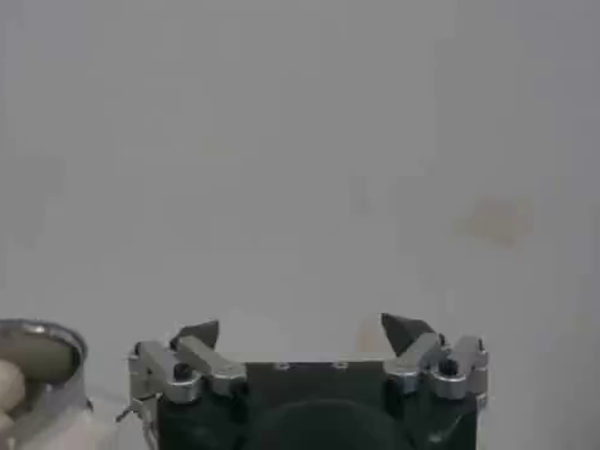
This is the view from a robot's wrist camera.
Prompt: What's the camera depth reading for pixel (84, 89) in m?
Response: Depth: 0.596 m.

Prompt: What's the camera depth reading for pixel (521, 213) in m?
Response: Depth: 0.541 m.

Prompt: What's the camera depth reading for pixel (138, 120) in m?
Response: Depth: 0.593 m.

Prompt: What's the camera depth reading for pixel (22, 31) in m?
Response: Depth: 0.592 m.

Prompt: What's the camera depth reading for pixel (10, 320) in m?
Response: Depth: 0.433 m.

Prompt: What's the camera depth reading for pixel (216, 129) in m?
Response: Depth: 0.580 m.

